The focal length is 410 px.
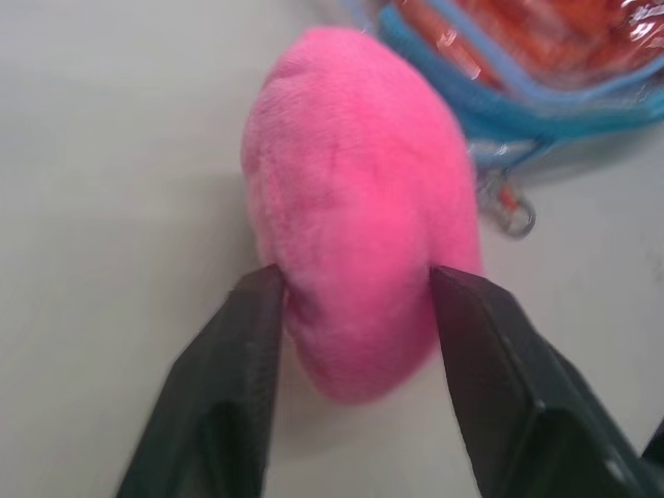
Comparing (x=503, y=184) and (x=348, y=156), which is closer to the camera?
(x=348, y=156)

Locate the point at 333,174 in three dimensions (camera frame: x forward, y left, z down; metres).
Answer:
(0.090, 0.000, -0.017)

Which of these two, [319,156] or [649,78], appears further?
[649,78]

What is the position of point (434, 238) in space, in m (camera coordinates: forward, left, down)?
(0.099, -0.025, -0.003)

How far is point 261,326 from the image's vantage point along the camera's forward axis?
0.070 metres

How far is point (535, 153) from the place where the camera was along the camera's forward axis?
6.85 inches

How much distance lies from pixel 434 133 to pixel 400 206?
27 millimetres

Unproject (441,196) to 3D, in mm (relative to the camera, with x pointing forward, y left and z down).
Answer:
(101, -27, -13)

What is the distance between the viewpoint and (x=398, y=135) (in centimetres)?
9.6

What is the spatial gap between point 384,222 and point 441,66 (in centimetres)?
10.8

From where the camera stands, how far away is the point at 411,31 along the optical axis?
171mm

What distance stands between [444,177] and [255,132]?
4.9 centimetres

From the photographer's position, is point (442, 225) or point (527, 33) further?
point (527, 33)

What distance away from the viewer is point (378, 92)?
3.86 inches

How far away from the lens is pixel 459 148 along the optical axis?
0.369ft

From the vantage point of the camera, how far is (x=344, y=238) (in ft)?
0.280

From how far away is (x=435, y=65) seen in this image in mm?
165

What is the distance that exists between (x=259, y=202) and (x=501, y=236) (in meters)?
0.107

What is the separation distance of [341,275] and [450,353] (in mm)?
27

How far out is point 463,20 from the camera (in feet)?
0.570
